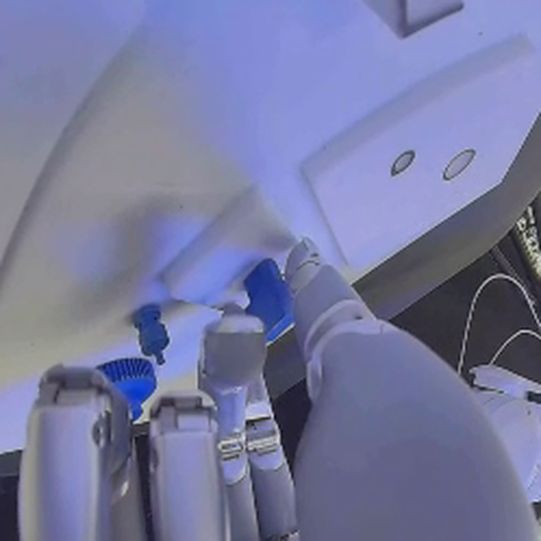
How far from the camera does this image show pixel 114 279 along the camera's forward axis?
0.10 m

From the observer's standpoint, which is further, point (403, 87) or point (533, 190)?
point (533, 190)

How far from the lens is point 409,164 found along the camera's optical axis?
0.417 feet

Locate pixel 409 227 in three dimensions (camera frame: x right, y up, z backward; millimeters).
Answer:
(98, 29, -198)

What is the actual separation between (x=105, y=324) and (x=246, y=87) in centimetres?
9.7

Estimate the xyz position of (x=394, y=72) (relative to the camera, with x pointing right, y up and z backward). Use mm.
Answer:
(38, 55, -88)

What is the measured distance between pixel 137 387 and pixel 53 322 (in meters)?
0.07

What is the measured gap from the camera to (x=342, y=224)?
0.474ft

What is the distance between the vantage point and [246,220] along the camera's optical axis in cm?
11.1

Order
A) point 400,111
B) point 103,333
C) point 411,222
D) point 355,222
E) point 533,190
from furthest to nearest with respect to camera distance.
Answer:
1. point 533,190
2. point 411,222
3. point 355,222
4. point 103,333
5. point 400,111

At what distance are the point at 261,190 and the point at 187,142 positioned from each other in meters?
0.04

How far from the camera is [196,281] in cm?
12.2

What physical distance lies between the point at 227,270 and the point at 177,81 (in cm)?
7.3

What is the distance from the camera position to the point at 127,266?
0.10 m

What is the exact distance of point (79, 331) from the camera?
112 mm

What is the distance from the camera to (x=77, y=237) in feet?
0.26

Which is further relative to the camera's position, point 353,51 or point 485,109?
point 485,109

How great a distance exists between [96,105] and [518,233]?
2.818ft

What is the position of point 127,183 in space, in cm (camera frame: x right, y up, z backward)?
(-4.0, 2.1, -7.8)

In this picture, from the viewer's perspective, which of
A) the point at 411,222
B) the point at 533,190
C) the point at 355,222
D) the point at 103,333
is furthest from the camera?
the point at 533,190

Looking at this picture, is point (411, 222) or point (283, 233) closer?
point (283, 233)

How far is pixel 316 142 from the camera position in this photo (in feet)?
0.34

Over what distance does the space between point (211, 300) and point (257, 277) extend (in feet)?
0.08
